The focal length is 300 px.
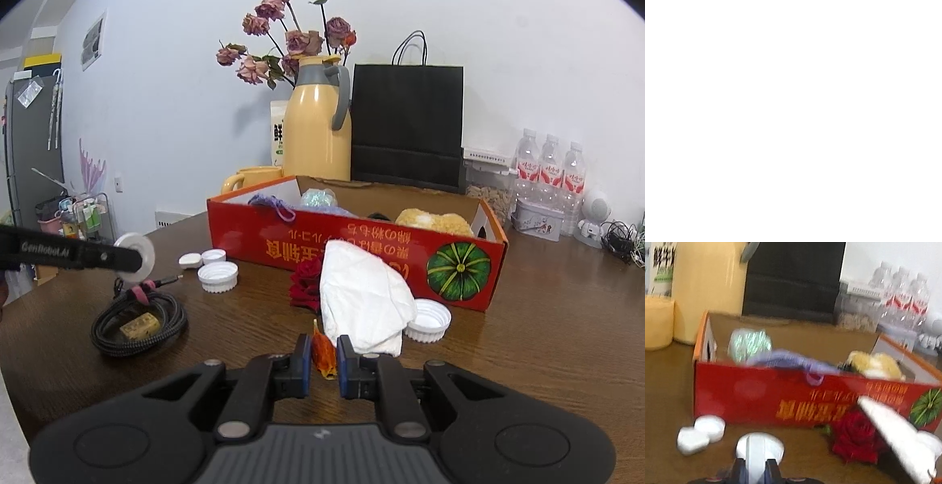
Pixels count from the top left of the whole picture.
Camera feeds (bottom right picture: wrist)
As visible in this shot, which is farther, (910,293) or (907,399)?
(910,293)

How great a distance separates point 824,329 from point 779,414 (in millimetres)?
258

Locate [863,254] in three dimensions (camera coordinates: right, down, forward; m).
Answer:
(0.201, -0.305, 0.784)

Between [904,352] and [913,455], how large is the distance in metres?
0.242

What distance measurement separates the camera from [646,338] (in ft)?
1.502

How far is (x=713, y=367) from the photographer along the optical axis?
271 mm

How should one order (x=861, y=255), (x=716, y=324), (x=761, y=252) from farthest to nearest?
(x=861, y=255) → (x=761, y=252) → (x=716, y=324)

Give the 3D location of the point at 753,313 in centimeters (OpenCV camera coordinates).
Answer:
(-8.9, -11.4, 67.3)

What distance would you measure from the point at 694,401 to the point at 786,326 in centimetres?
26.5

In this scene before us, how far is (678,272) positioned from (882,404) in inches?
15.92

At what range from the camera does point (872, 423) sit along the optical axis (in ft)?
0.931

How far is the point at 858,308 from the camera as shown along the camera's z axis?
0.699 metres

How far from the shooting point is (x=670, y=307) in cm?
47.7

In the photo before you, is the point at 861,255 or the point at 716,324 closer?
the point at 716,324

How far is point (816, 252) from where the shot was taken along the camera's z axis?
0.649 meters

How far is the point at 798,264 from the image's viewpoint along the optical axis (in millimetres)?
655

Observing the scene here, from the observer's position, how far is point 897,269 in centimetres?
81.5
